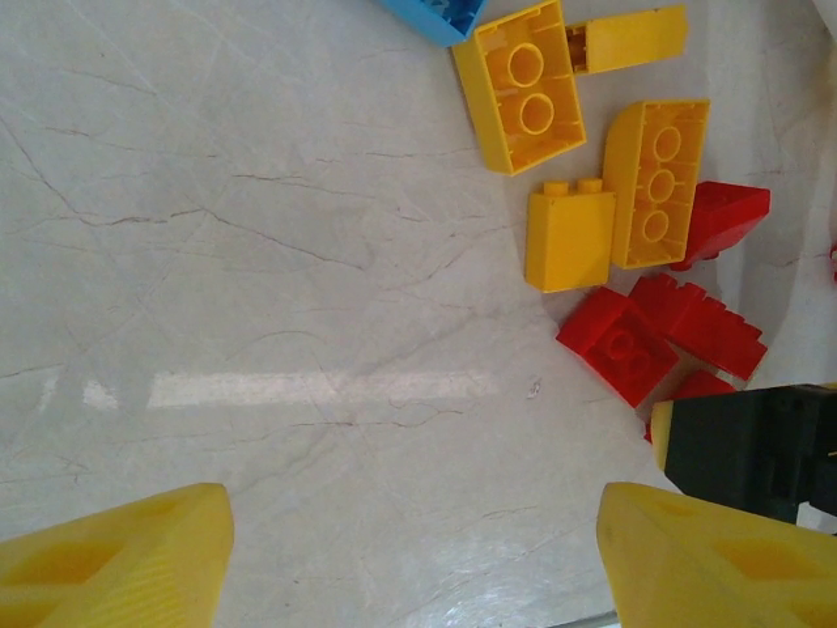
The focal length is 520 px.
Operator: In the end effector's frame, what displacement reaches the yellow lego seen at [515, 68]? (Unit: millimeters) Answer in JSON. Use signs: + is right and down and forward.
Robot: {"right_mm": 35, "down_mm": -72, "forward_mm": 122}
